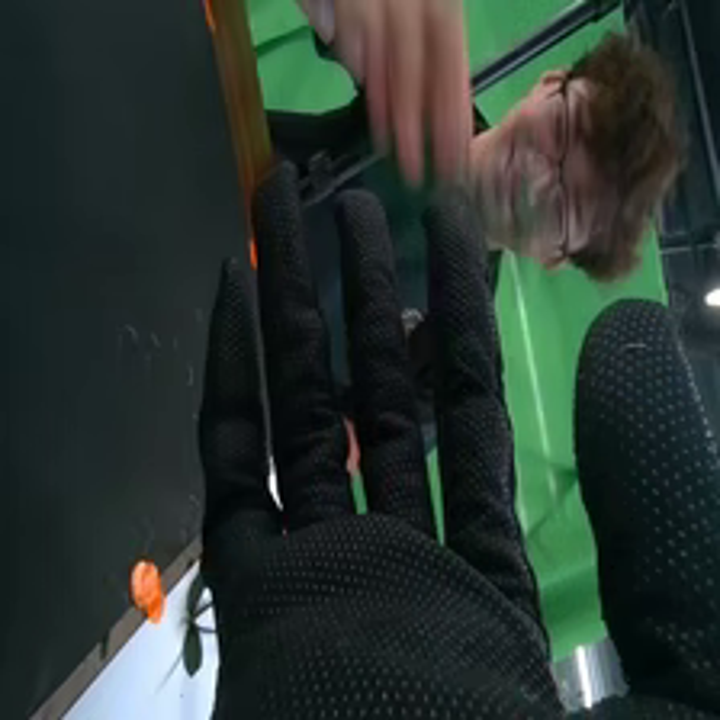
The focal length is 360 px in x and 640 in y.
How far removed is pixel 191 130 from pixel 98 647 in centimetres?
23.2

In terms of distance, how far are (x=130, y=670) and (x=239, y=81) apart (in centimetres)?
38.1

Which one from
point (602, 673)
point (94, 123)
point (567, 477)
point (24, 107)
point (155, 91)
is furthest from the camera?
point (602, 673)

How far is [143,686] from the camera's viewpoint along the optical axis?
0.568 ft

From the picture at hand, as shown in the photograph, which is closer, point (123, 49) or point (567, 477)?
point (123, 49)

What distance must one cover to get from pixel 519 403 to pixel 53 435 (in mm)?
1396

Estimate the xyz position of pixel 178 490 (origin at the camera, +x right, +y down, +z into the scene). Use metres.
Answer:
(-0.111, 0.045, 0.217)

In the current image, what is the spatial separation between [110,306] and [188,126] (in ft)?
0.465

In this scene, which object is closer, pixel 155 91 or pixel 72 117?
pixel 72 117

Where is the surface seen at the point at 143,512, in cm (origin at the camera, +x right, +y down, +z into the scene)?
(-11.6, 4.6, 19.0)

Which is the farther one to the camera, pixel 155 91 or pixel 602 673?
pixel 602 673

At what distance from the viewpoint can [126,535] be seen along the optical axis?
17.9 centimetres

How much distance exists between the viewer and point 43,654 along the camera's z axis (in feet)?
0.447

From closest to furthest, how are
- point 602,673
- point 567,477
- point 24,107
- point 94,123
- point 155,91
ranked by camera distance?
point 24,107 < point 94,123 < point 155,91 < point 567,477 < point 602,673

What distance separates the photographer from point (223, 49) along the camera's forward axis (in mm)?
402

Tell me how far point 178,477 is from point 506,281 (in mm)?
1349

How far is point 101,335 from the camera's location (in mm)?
183

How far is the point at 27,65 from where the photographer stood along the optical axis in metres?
0.170

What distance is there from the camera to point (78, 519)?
0.157m

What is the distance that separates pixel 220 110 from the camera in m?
0.366

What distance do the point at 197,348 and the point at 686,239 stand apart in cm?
303.3

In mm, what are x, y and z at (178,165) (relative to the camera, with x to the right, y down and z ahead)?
(-141, -82, 275)

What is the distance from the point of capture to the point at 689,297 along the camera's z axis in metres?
2.262
